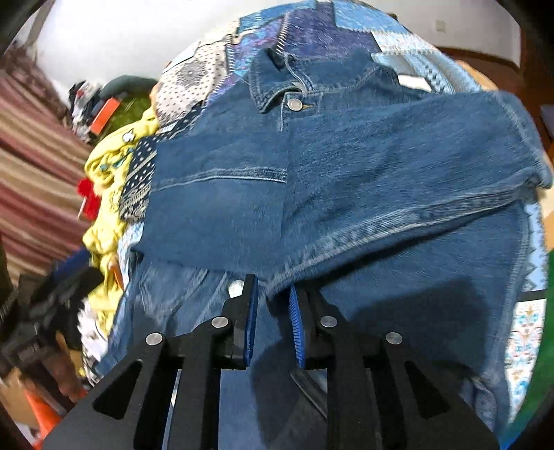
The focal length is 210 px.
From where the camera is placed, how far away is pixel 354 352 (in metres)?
0.06

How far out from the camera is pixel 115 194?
41.3 cm

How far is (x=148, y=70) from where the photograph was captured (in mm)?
1021

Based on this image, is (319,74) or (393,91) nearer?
(393,91)

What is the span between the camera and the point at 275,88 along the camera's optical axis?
0.688 feet

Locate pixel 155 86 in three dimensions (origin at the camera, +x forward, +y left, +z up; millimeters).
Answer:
(458, 349, 434)

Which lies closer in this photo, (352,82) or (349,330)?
(349,330)

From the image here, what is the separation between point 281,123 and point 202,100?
0.37 metres

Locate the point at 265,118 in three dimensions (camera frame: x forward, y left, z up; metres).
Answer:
(0.214, 0.007, 0.126)

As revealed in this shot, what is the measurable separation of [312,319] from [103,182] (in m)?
0.60

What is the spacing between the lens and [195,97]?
0.45 meters

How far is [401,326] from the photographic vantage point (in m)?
0.10

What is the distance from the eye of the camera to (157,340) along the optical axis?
0.208 ft

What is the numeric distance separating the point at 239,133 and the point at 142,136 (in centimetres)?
40.5

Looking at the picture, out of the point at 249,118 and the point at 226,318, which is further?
the point at 249,118

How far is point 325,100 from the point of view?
186mm

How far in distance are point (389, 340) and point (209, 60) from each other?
0.65 m

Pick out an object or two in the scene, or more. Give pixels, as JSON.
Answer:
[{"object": "sleeve", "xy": [398, 180]}]
